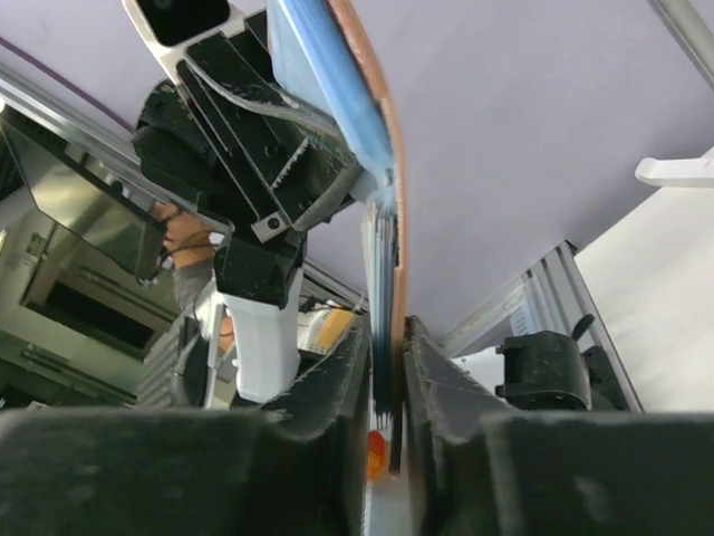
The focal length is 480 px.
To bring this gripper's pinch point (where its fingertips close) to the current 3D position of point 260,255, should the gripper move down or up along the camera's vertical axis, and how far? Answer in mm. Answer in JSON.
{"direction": "up", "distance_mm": 27}

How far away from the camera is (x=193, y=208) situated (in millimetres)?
336

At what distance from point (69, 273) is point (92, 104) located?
4.90m

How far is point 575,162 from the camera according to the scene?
643mm

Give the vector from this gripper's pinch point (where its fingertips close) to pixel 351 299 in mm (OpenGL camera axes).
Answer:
(-16, -35, -653)

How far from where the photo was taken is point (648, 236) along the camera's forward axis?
1.899 feet

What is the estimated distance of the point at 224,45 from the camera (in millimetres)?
230

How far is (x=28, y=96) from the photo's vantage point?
64.9 centimetres

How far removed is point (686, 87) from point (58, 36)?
78.5 cm

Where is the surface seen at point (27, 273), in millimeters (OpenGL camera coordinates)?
(-3116, -49, -4777)

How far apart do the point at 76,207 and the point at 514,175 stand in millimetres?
601

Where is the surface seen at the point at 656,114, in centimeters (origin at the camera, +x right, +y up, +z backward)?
(38.6, 19.8, -59.1)

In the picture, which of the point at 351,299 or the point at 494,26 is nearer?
the point at 494,26

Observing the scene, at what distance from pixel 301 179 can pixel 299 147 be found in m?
0.02

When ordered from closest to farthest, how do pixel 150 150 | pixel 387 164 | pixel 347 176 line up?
1. pixel 387 164
2. pixel 347 176
3. pixel 150 150

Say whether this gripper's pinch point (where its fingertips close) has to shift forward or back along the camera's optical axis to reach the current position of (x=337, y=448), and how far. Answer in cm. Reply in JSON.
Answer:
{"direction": "back", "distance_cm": 8.5}

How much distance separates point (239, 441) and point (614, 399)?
55.1 cm

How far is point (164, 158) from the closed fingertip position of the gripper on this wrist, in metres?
0.23

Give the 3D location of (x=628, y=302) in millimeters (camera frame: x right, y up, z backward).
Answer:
(326, -41, -554)

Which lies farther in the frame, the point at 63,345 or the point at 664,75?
the point at 63,345

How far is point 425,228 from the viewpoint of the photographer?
0.73 metres

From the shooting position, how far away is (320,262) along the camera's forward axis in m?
0.79

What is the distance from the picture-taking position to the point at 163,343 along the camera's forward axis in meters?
0.80

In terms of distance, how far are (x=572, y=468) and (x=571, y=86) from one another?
2.148 feet

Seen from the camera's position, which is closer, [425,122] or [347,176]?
[347,176]

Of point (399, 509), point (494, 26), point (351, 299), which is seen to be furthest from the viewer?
point (351, 299)

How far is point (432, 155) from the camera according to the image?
0.66 metres
